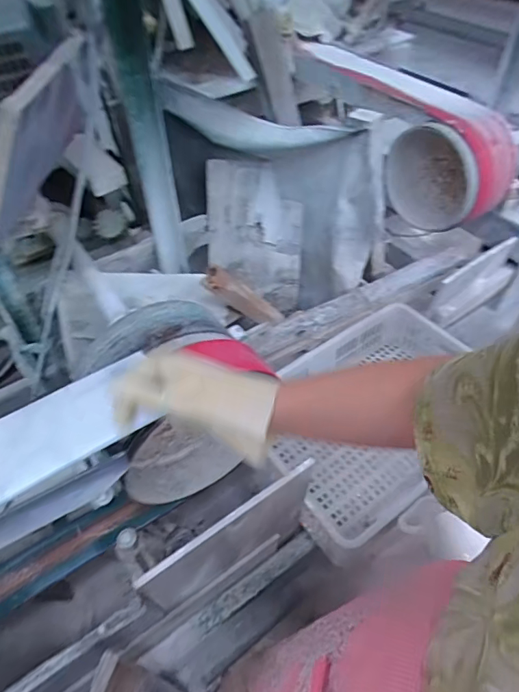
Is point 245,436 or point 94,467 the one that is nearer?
point 245,436

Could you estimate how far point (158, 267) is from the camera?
44.20 inches

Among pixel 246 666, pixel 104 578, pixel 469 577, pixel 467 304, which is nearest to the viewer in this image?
pixel 469 577

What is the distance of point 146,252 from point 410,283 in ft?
2.314

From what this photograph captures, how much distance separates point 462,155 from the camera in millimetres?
1096

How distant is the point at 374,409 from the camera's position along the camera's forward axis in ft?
1.221

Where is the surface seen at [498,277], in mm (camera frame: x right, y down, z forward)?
(707, -203, 1349)

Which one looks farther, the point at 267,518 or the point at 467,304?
the point at 467,304

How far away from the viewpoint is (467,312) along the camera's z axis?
4.620 ft

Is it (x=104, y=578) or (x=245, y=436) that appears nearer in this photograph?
(x=245, y=436)

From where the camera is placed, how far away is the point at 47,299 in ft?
3.163

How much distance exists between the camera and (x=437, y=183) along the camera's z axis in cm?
120.0

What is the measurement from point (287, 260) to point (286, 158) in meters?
0.337

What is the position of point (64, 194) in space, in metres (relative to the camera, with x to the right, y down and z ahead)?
(-0.459, -0.355, 1.073)

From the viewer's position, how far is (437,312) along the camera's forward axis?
4.197 ft

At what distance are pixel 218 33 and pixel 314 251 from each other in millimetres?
648

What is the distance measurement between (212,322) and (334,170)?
72.0 centimetres

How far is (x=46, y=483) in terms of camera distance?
19.51 inches

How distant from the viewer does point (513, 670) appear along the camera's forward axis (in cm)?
14.9

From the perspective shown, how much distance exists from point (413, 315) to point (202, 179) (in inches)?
29.37

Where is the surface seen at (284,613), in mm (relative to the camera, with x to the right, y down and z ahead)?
(61, 652, 1114)

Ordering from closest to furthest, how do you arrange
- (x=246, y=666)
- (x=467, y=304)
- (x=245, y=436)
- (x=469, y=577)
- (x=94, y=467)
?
(x=469, y=577)
(x=245, y=436)
(x=94, y=467)
(x=246, y=666)
(x=467, y=304)

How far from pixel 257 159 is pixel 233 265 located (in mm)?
345
